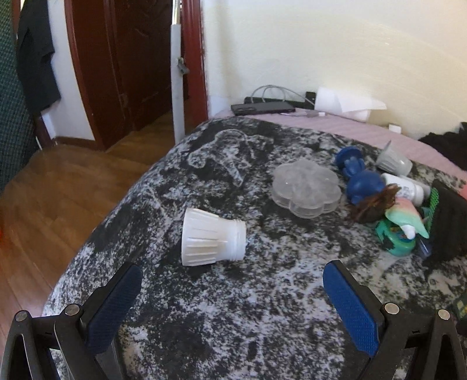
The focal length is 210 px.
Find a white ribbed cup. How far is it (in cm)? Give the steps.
Pixel: (212, 237)
Opposite edges: (181, 237), (246, 237)
Span in pixels = 246 − 181 = 65 px
Physical span ≈ 6.0 cm
Distance from the camera = focal length × physical span / span in pixels = 210 × 6.0 / 65 = 19.4 cm
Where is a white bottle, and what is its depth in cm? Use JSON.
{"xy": [406, 187], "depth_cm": 23.5}
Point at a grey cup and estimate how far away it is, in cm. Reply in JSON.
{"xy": [394, 161], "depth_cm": 27.7}
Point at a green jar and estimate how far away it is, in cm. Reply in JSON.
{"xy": [397, 238], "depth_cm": 19.6}
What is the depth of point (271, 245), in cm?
22.6
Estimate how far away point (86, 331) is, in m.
0.049
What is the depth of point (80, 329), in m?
0.049
